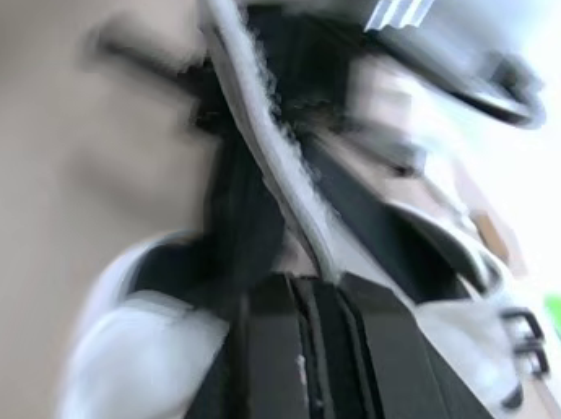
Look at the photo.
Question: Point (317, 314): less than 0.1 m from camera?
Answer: Yes.

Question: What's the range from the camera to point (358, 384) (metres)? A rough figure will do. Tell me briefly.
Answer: About 0.07 m from the camera.

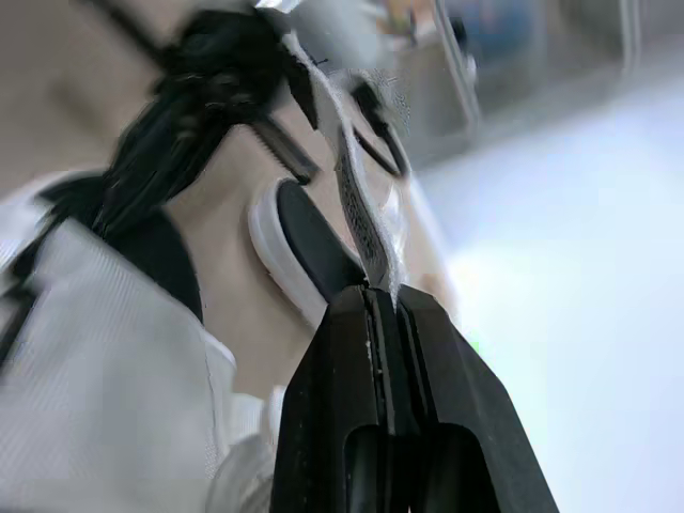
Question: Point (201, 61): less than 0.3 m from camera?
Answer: Yes.

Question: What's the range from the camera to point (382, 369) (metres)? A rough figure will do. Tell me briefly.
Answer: About 0.06 m from the camera.

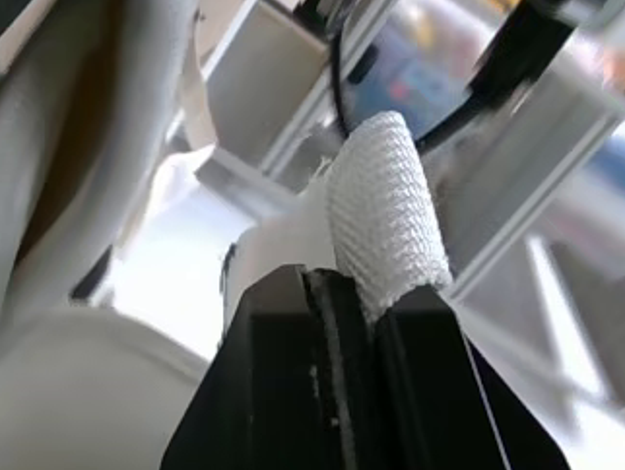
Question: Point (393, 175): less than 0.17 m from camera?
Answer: Yes.

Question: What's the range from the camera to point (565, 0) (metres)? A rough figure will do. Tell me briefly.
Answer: About 0.17 m from the camera.

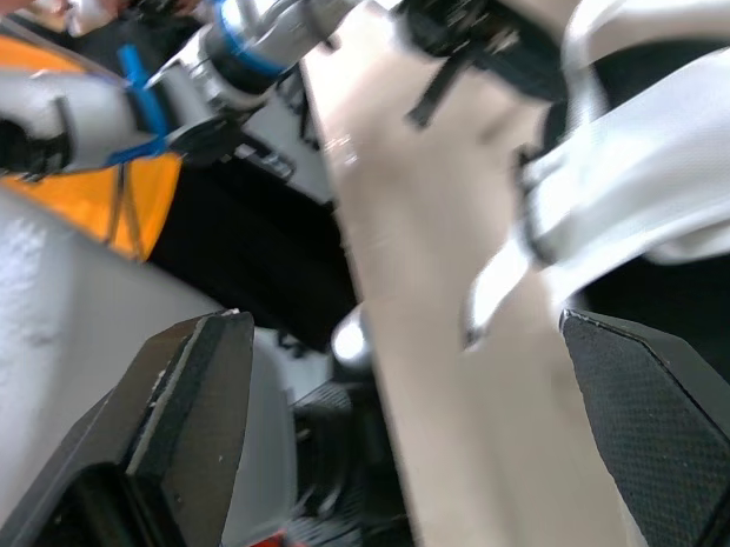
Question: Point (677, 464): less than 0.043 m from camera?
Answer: No.

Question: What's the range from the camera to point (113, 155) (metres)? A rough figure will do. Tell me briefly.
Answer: About 0.31 m from the camera.

